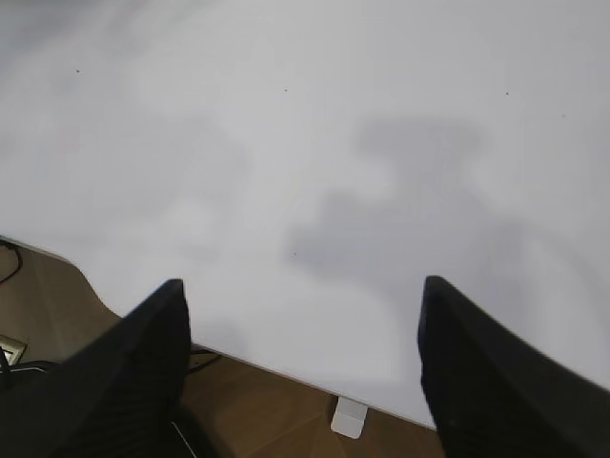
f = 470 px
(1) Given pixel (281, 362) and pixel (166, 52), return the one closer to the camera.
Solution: pixel (281, 362)
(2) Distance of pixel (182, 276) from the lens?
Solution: 0.337 meters
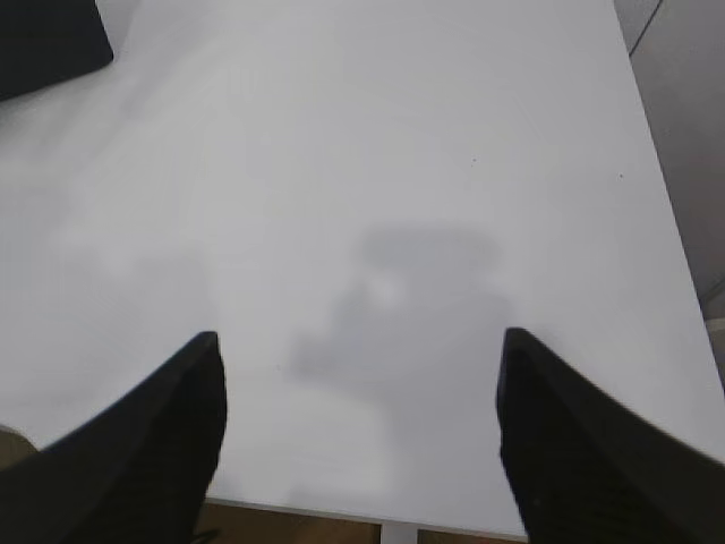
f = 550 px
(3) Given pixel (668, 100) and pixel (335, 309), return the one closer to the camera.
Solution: pixel (335, 309)
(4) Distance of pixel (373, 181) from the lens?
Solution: 0.458 meters
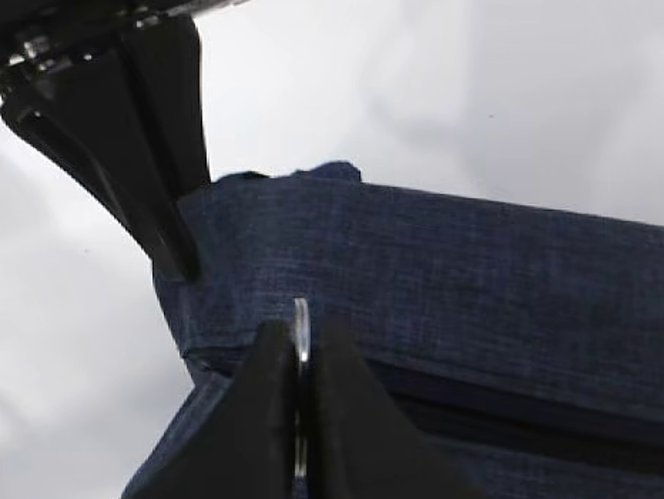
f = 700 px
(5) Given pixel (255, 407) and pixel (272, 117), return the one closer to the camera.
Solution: pixel (255, 407)
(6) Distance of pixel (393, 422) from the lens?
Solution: 0.087 meters
